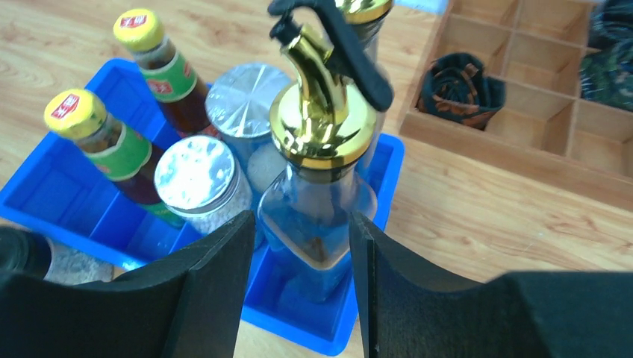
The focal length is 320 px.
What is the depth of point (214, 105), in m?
0.239
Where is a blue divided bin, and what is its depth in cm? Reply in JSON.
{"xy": [60, 199], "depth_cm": 34.3}
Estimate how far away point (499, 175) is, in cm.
37.9
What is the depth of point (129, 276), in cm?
7.5
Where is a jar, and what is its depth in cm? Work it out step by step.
Location: (201, 183)
Edges: (165, 205), (236, 161)
Size in pixels = √((236 − 165)² + (205 − 161)²) = 84 px
True size ≈ 5.4 cm
Depth = focal length × true size ÷ size in pixels = 320 × 5.4 ÷ 84 = 20.6 cm
